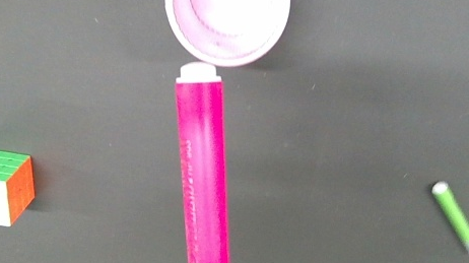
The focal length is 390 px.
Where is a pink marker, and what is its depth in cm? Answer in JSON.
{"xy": [198, 87], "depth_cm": 12.3}
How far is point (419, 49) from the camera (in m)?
0.390
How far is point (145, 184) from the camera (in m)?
0.476
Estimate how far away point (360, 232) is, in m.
0.505
